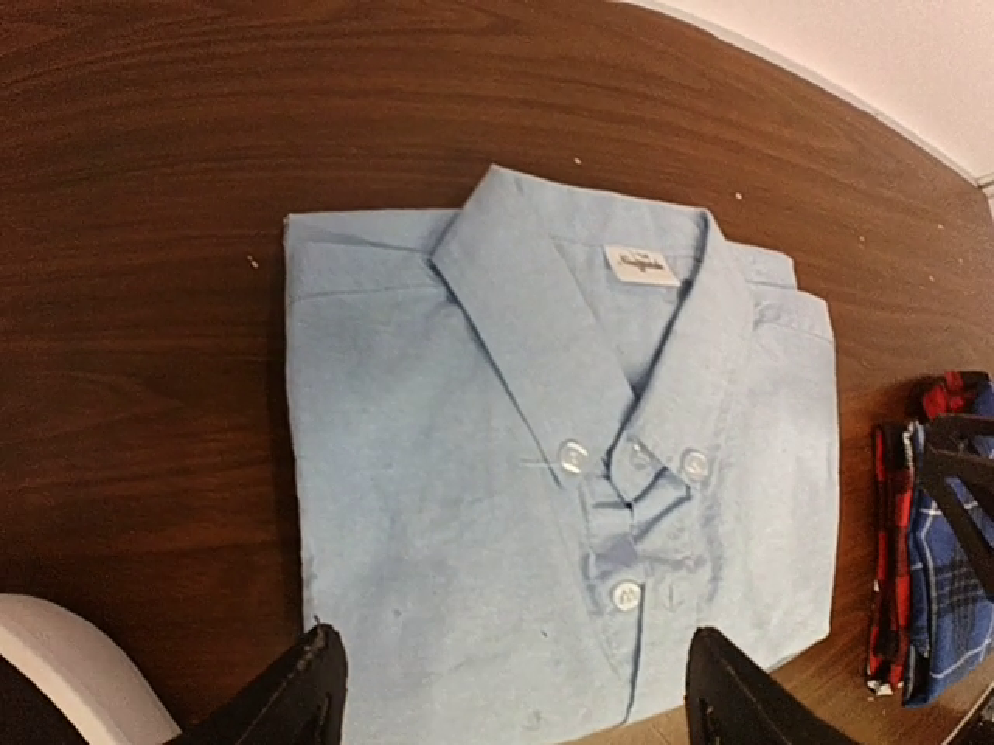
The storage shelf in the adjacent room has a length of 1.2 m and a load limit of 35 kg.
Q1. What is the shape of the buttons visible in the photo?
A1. The buttons are round.

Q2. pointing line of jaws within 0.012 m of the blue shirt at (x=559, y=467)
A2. No.

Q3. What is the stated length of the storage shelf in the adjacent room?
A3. The stated length of the storage shelf is 1.2 m.

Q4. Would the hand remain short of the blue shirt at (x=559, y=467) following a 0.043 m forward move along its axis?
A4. Yes.

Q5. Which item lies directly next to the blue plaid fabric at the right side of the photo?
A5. Red and black plaid fabric

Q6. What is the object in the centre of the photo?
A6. A folded light blue shirt

